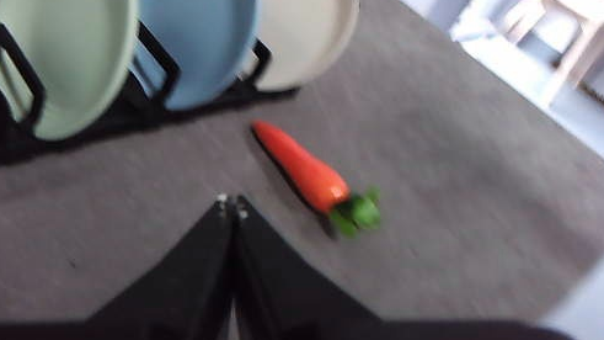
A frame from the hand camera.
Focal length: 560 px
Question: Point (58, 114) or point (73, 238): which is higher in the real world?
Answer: Point (58, 114).

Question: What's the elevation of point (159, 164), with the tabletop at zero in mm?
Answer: ~0 mm.

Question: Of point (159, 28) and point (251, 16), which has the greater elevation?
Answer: Point (251, 16).

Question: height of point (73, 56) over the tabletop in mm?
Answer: ~78 mm.

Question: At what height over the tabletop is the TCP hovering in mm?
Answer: ~298 mm.

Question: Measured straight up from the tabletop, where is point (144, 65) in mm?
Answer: ~37 mm.

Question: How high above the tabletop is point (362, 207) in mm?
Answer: ~44 mm.

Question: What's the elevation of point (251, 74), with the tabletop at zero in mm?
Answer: ~41 mm.

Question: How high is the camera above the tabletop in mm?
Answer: ~396 mm.

